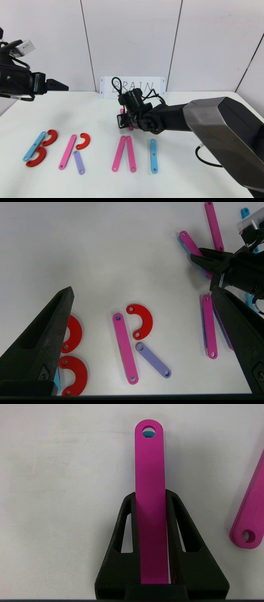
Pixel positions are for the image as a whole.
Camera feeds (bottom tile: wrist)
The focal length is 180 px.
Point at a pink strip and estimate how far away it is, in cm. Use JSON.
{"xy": [149, 472], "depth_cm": 12.1}
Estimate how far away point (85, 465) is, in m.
0.143
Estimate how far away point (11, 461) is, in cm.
14.9
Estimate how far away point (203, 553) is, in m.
0.084
